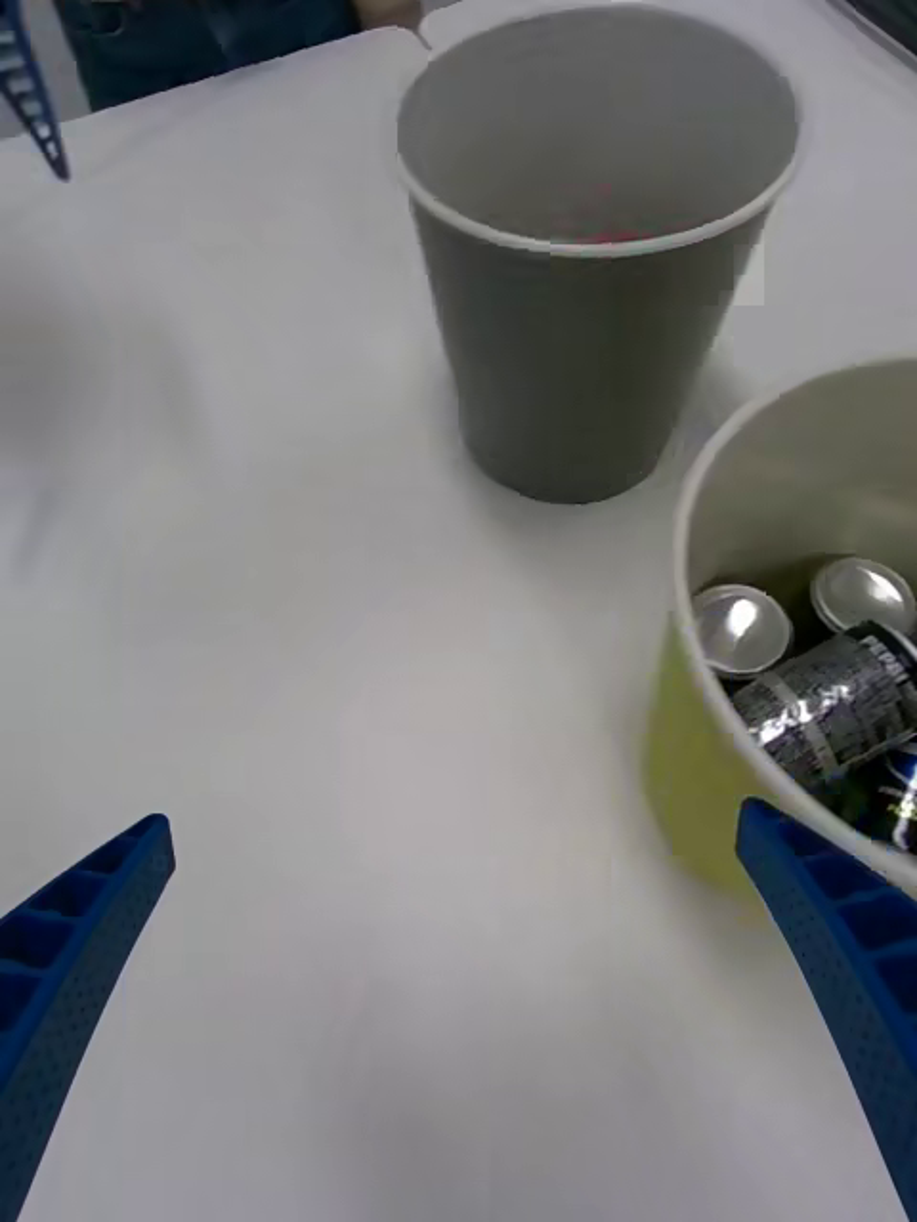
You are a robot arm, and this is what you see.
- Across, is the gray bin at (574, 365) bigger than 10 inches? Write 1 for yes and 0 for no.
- 0
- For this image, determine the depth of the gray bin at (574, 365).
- Around 15.9 inches.
